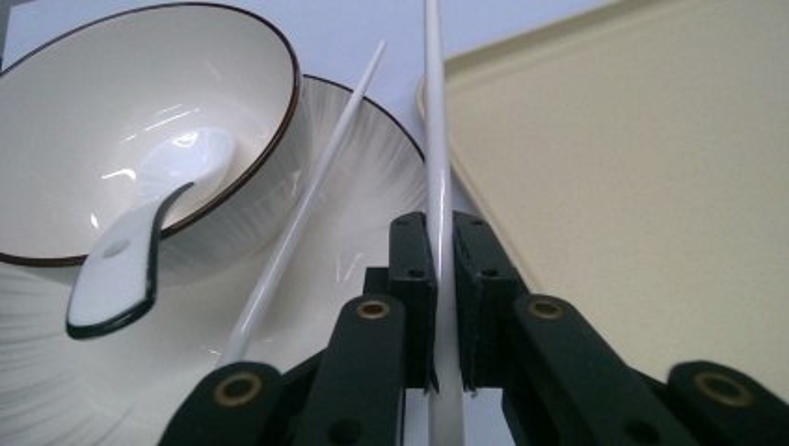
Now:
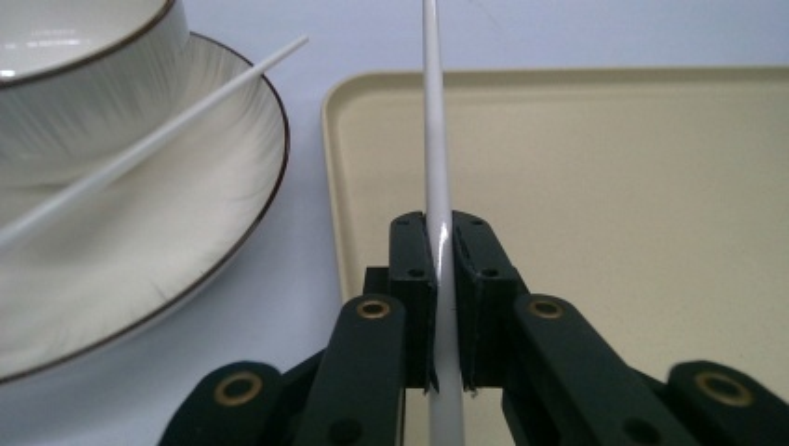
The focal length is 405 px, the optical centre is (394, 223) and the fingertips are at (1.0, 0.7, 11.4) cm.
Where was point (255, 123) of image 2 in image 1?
[373, 146]
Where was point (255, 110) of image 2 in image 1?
[369, 134]
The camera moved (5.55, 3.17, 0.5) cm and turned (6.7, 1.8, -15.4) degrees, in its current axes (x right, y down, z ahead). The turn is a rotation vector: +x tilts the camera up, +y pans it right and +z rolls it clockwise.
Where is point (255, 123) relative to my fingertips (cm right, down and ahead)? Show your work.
In image 1: (373, 146)
Lens distortion: small
With the camera's turn undone = (373, 146) rotated by (-6.7, -1.8, 15.4) degrees = (375, 189)
Shift in x = 375 - 255 = 120 px
Pixels from centre = 375 - 394 = -19 px
Depth = (focal length * move right - pixels from centre * move ahead) / shift = (405 * 5.55 - (-19) * 0.5) / 120 = (2247.75 - (-9.5)) / 120 = 2257.25 / 120 = 18.8 cm
Right of the camera = (x - centre x) * depth / focal length = (255 - 394) * 18.8 / 405 = -6.5 cm
Down from the camera = (y - centre y) * depth / focal length = (123 - 223) * 18.8 / 405 = -4.6 cm
Offset = (right, down, depth) - fingertips = (-6.5, -4.6, 18.8) - (1.0, 0.7, 11.4) = (-7.5, -5.3, 7.4) cm
Is that point where the fingertips would close? no
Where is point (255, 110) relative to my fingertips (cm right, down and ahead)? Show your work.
In image 1: (369, 134)
Lens distortion: small
With the camera's turn undone = (369, 134) rotated by (-6.7, -1.8, 15.4) degrees = (375, 177)
Shift in x = 375 - 255 = 120 px
Pixels from centre = 375 - 394 = -19 px
Depth = (focal length * move right - pixels from centre * move ahead) / shift = (405 * 5.55 - (-19) * 0.5) / 120 = (2247.75 - (-9.5)) / 120 = 2257.25 / 120 = 18.8 cm
Right of the camera = (x - centre x) * depth / focal length = (255 - 394) * 18.8 / 405 = -6.5 cm
Down from the camera = (y - centre y) * depth / focal length = (110 - 223) * 18.8 / 405 = -5.2 cm
Offset = (right, down, depth) - fingertips = (-6.5, -5.2, 18.8) - (1.0, 0.7, 11.4) = (-7.5, -5.9, 7.4) cm
Is that point where the fingertips would close? no
